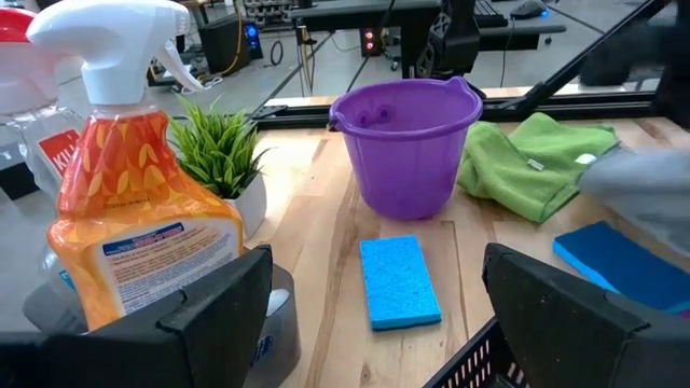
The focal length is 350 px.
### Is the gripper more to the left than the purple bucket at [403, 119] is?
Yes

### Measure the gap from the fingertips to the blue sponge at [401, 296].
224 millimeters

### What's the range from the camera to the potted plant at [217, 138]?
371 millimeters

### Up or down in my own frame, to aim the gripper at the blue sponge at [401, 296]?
Down

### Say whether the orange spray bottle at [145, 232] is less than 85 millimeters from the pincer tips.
No

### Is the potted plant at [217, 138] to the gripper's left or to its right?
Left

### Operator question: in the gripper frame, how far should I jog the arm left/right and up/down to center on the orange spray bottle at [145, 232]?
133 millimeters to the left, 36 millimeters down

